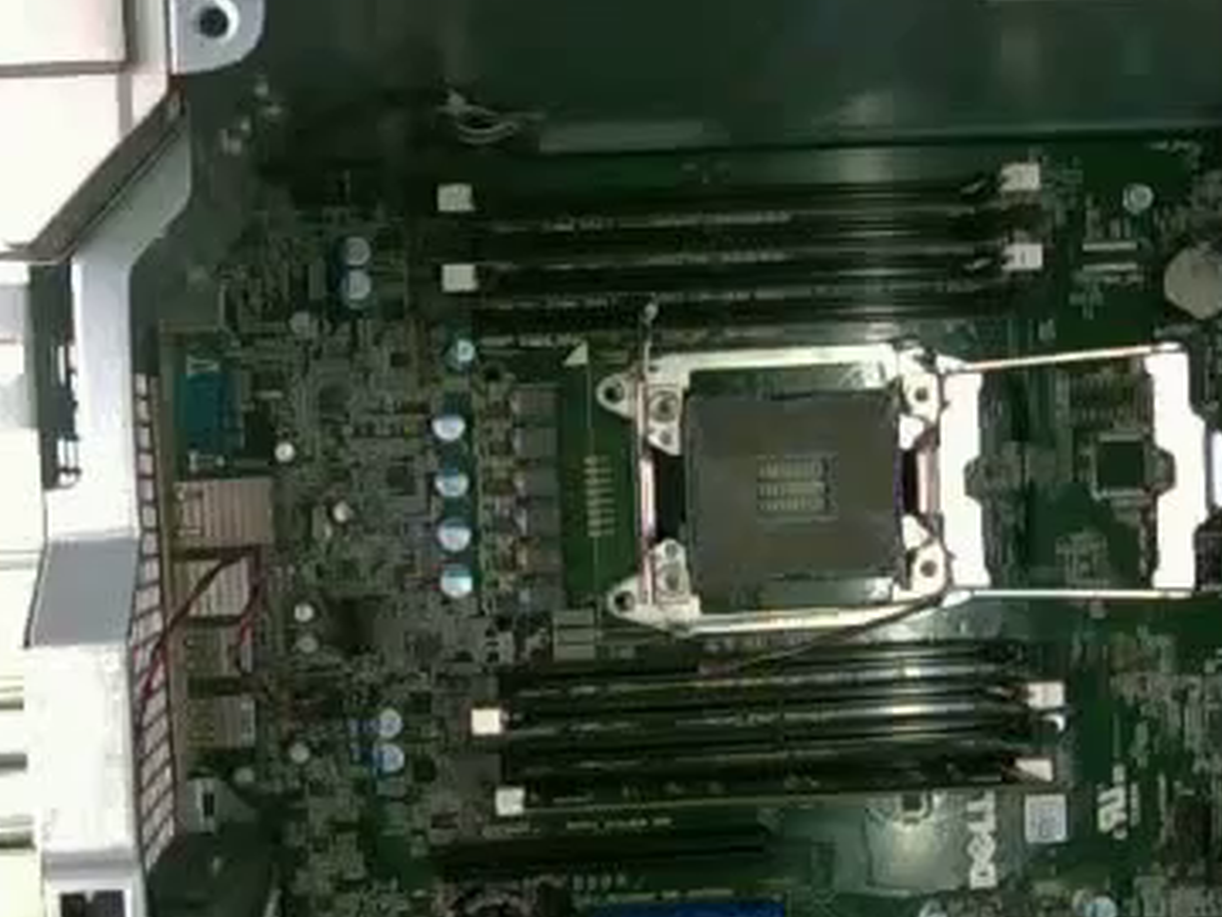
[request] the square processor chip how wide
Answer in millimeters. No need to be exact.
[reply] Roughly 57 millimeters.
